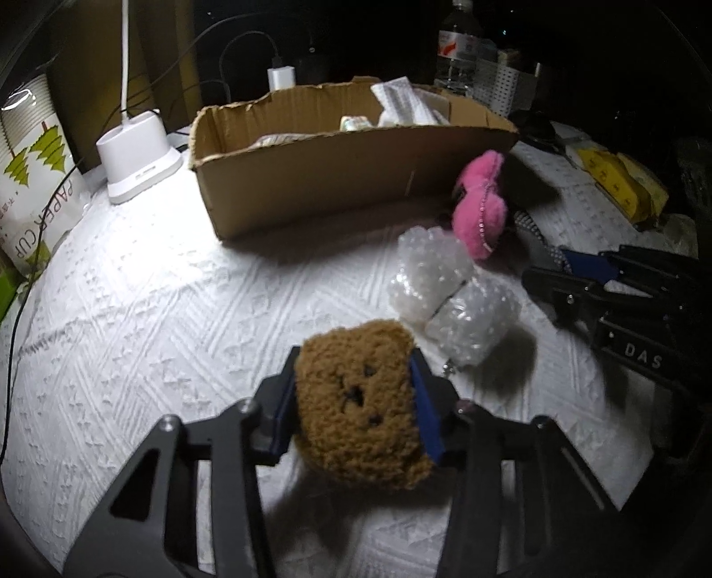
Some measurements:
Q: How far is point (x=548, y=185) from where the picture was taken? A rough figure will do. Answer in a sentence.
A: As far as I can tell, point (x=548, y=185) is 25 cm from the camera.
Q: What distance is point (x=323, y=431) from the camera at? A rough figure will do. Answer in a sentence.
A: From the lens, point (x=323, y=431) is about 8 cm away.
Q: Which is further off, point (x=417, y=174) or the open cardboard box at (x=338, y=169)? Answer in a sentence.
A: Of point (x=417, y=174) and the open cardboard box at (x=338, y=169), the one sitting further away is point (x=417, y=174).
Q: Point (x=293, y=374) and point (x=426, y=96): how much farther off is the second one? A rough figure will do. Answer in a sentence.
A: The depth gap between point (x=293, y=374) and the farther point (x=426, y=96) is 13 cm.
Q: I'd like the distance from the camera to point (x=414, y=443). A rough figure will do. Answer in a sentence.
A: Seen from the camera, point (x=414, y=443) lies at a depth of 8 cm.
Q: What's the depth of the fuzzy brown bear-face plush at (x=361, y=400) in this frame? A rough figure will do. Answer in a sentence.
A: The fuzzy brown bear-face plush at (x=361, y=400) sits 9 cm from the camera.
Q: what is distance of point (x=254, y=417) to the camera
A rough figure will do. Answer in a sentence.
A: Relative to the camera, point (x=254, y=417) sits at a depth of 7 cm.
